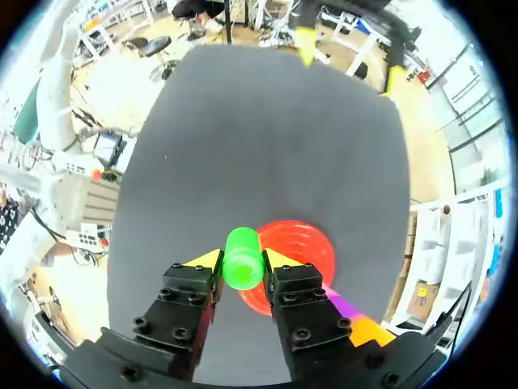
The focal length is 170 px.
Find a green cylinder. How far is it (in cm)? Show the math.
Pixel: (240, 258)
Endpoints: (223, 258), (263, 258)
Size in the image = 263 - 223 = 40 px
Actual size ~ 2.3 cm
Distance = focal length * actual size / size in the image = 170 * 2.3 / 40 = 9.8 cm
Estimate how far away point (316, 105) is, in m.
0.322
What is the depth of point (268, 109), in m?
0.316
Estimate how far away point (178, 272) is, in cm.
7.5
